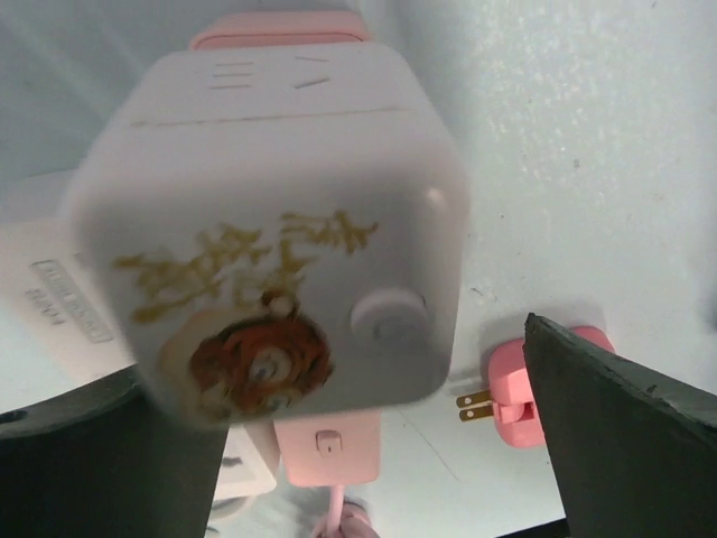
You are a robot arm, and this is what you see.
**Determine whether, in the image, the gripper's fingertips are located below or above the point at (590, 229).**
below

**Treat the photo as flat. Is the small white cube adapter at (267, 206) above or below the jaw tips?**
above

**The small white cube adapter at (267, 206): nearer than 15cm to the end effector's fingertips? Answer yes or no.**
yes

